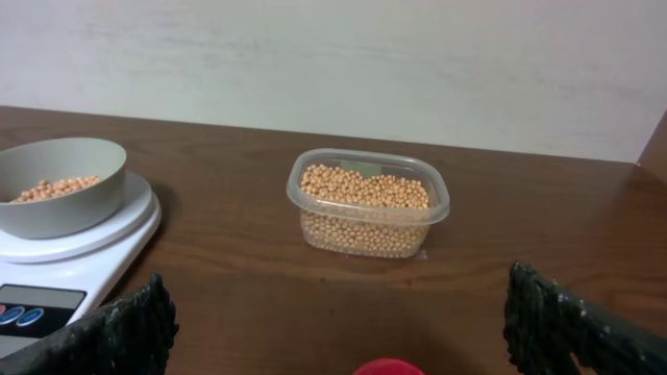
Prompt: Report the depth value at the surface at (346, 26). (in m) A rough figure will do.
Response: Somewhere near 0.53m.

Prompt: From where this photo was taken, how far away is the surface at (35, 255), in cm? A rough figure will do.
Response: Looks like 27cm.

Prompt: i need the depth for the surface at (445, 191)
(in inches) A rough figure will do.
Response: Roughly 13in from the viewpoint.

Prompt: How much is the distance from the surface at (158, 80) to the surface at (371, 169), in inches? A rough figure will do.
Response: They're about 17in apart.

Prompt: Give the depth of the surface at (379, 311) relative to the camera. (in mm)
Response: It's about 295mm away.

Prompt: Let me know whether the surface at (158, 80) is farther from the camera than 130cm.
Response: Nope

